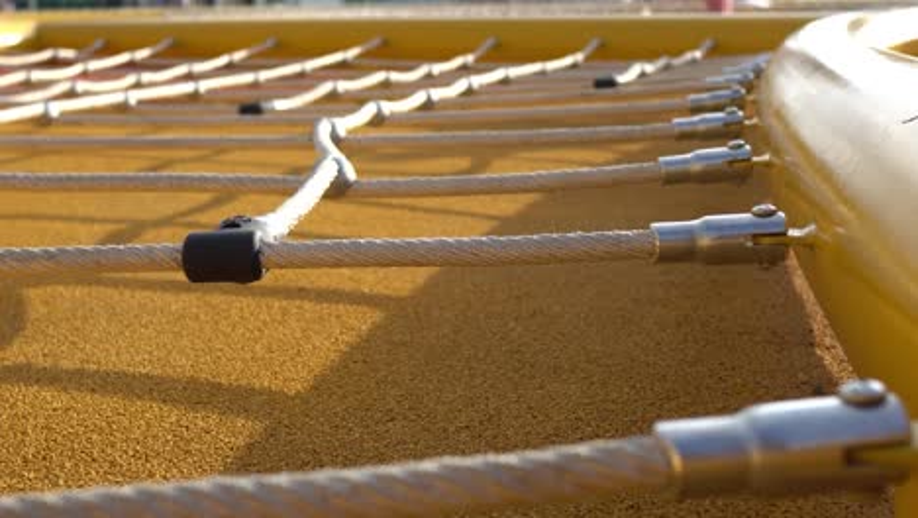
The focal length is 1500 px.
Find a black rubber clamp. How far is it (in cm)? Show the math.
Location: (224, 254)
Edges: (183, 259), (259, 250)
Apparent size = √((259 - 183)² + (259 - 250)²) = 77 px
True size ≈ 3.5 cm
Depth = focal length · true size / apparent size = 1500 · 3.5 / 77 = 68.2 cm
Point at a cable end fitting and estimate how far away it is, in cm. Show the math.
Location: (789, 444)
Edges: (669, 460), (911, 430)
Apparent size = √((911 - 669)² + (460 - 430)²) = 244 px
True size ≈ 8.4 cm
Depth = focal length · true size / apparent size = 1500 · 8.4 / 244 = 51.6 cm
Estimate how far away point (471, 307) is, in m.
0.897
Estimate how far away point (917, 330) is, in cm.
57.0
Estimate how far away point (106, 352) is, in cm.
84.1
